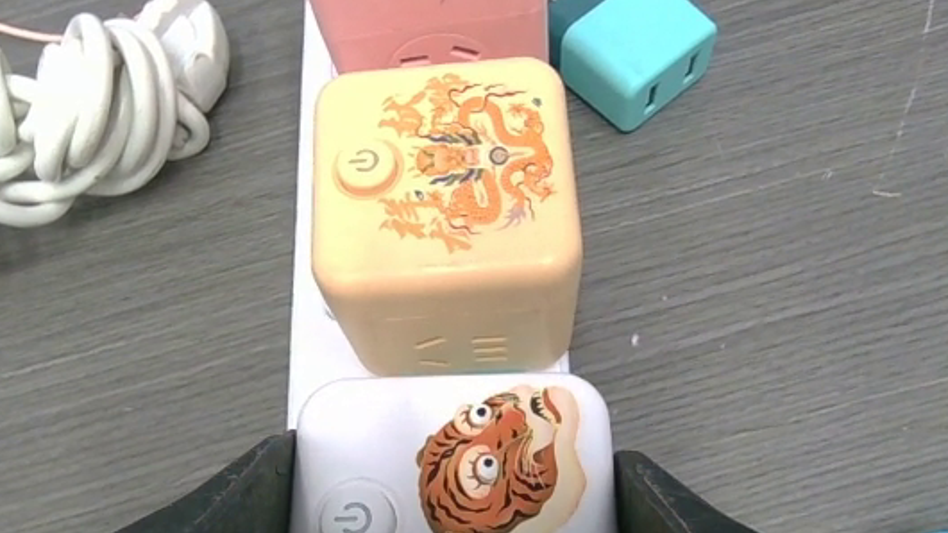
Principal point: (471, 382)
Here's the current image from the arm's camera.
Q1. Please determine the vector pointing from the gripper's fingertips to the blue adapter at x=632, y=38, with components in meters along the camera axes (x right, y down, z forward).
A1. 0.055, -0.128, 0.099

